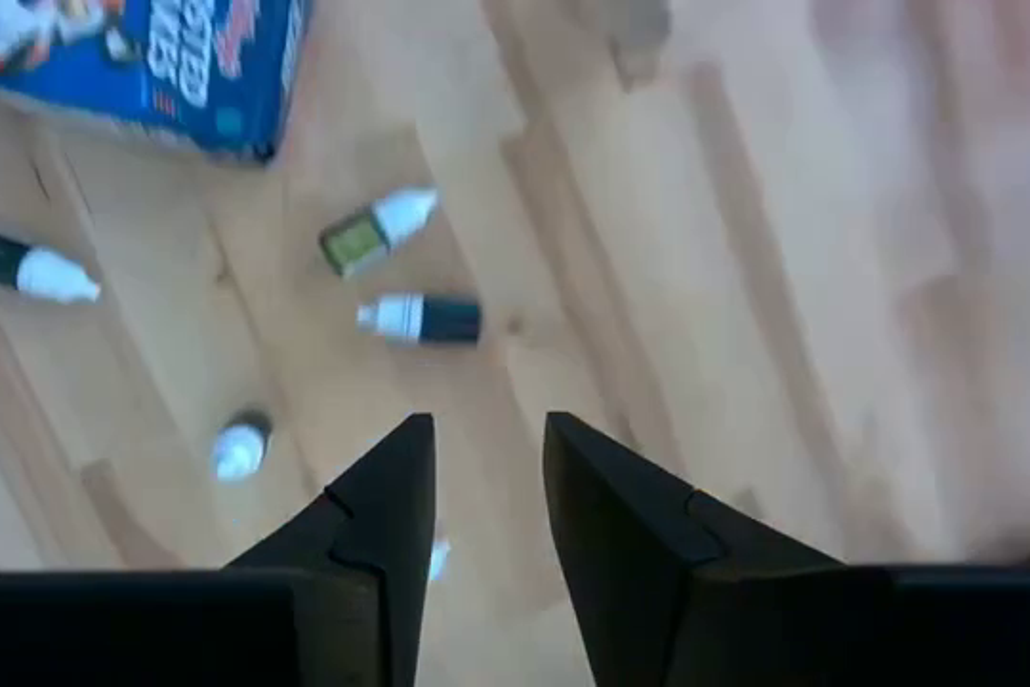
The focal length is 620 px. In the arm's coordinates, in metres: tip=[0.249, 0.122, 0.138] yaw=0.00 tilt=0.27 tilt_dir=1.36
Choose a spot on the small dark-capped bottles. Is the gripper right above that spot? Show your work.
Small dark-capped bottles: pixel (422, 319)
Spot straight below the gripper: (445, 349)
Offset right in the picture ≈ -0.010 m
Offset up in the picture ≈ 0.014 m
Picture right, in the arm's axes = (cos(yaw), sin(yaw)) = (cos(0.00), sin(0.00)) = (1.000, 0.000)
Picture up, in the arm's axes = (-sin(yaw), cos(yaw)) = (0.000, 1.000)
Move = offset right × picture right + offset up × picture up = -0.010 × (1.000, 0.000) + 0.014 × (0.000, 1.000) = (-0.010, 0.014) m
Target = tip + move = (0.249, 0.122) + (-0.010, 0.014) = (0.239, 0.136) m
Distance to move = √((-0.010)² + 0.014²) = 0.017 m
Lined up (within 0.02 m)? 0.017 < 0.02, so yes
